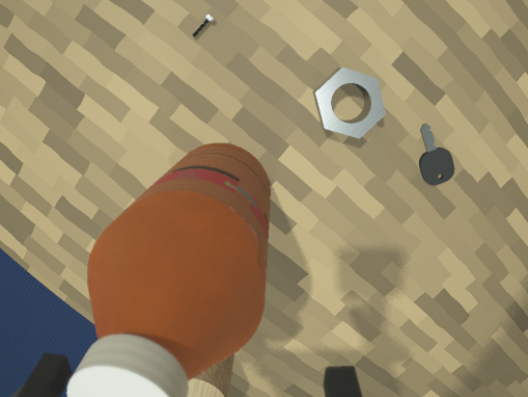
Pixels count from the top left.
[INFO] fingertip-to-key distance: 22 centimetres
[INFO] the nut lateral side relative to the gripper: Right
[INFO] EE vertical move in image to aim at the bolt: Up
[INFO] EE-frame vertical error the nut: 5 centimetres up
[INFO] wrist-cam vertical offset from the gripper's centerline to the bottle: 1 centimetre up
